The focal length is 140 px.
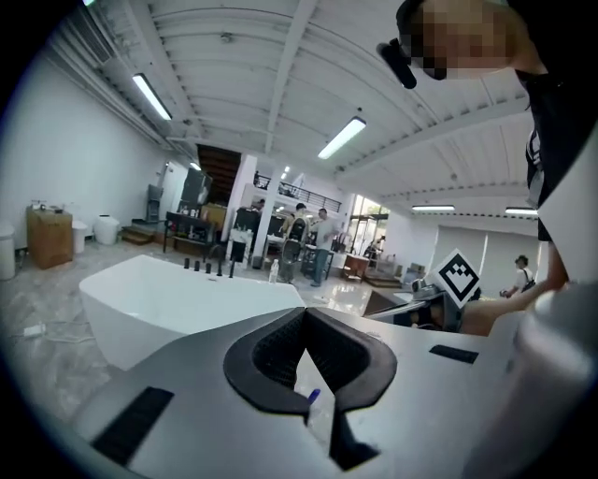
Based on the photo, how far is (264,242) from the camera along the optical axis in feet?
10.891

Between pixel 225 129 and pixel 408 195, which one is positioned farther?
pixel 408 195

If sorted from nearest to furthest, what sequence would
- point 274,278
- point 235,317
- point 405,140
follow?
point 235,317
point 274,278
point 405,140

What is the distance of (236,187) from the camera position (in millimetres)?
3262

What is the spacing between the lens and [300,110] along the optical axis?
5.747ft

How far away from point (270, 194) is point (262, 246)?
4.191ft

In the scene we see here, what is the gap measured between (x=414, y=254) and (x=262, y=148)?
5.828 m

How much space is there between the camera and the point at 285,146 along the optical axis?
2896mm

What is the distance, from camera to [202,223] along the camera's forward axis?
2589 millimetres

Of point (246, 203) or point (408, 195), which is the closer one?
point (408, 195)

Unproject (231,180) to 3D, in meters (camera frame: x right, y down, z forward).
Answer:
(-2.271, -1.858, 4.035)

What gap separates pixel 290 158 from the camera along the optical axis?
327.5 centimetres

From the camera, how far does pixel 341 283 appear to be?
3.621 m

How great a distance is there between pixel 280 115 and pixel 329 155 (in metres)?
1.102

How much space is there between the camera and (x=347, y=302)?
2554 mm

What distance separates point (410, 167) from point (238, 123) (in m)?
3.545

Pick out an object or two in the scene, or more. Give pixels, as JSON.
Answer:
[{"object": "bathtub", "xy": [168, 299]}]

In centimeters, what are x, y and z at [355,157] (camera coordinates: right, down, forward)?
(112.0, -172.2, 267.4)
